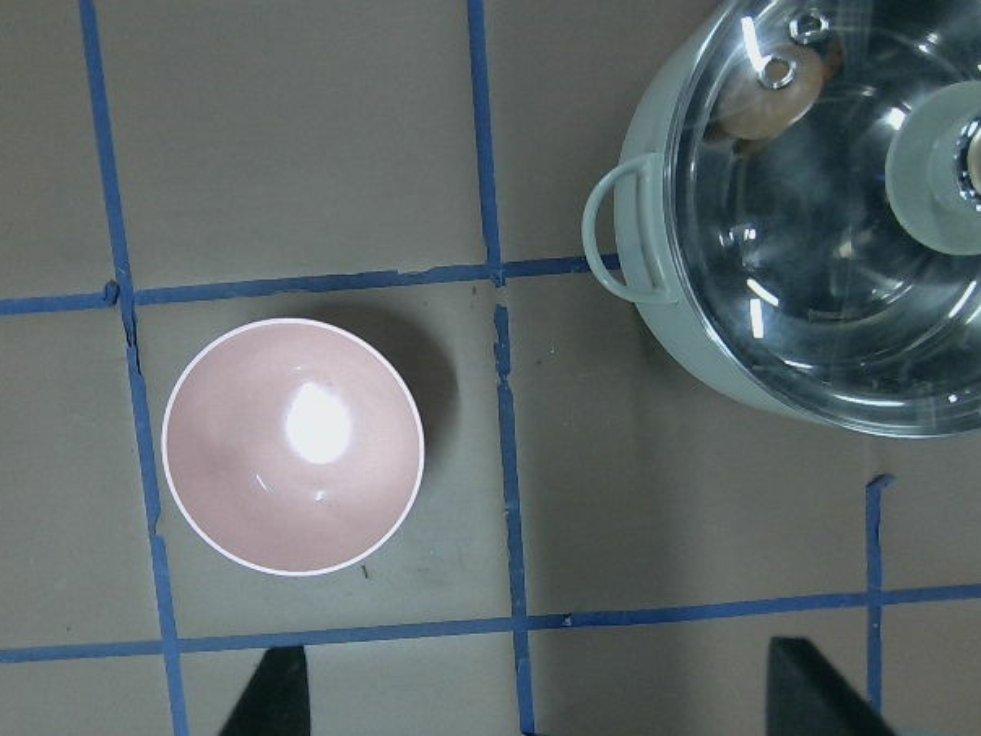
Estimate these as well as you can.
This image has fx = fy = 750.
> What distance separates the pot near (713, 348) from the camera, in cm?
36.3
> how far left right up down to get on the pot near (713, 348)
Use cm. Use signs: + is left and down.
(-10.2, -5.5)
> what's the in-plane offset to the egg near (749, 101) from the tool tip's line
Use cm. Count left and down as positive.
(-13.1, -18.3)
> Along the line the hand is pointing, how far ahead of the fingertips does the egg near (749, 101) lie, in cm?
26.0
